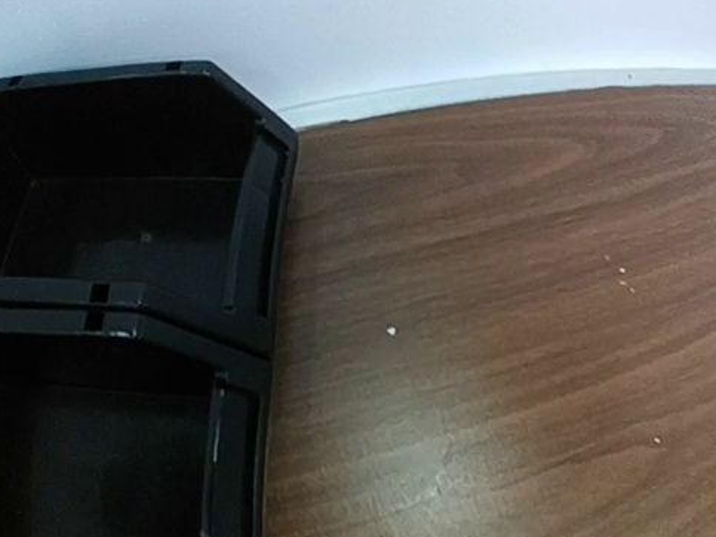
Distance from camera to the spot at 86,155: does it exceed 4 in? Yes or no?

yes

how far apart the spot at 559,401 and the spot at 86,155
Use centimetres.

28.5 cm

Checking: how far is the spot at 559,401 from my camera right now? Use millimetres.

228 mm

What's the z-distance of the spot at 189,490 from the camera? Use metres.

0.198 m

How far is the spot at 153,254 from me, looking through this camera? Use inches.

9.8 in

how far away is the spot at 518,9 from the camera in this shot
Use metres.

0.293 m

